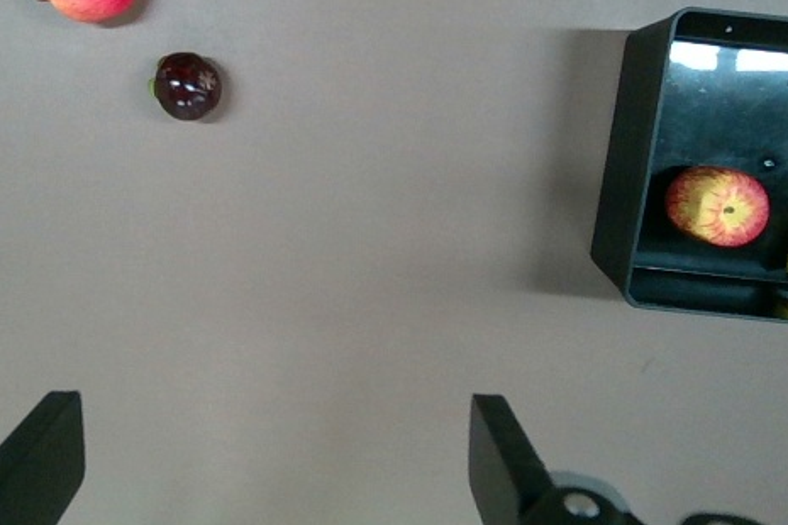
[request] An arm moving in from the image's left side grabs the first object it reaches horizontally. Which is it, the apple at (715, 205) or the small dark round fruit at (185, 83)?
[reply] the small dark round fruit
[request] If the small dark round fruit at (185, 83) were pushed straight toward the apple, which way would it move from the camera's view, left or right?
[reply] right
[request] Ignoring the half of the frame that the part of the box at (709, 95) is missing from, which half remains to look at, right or left?
[reply] right
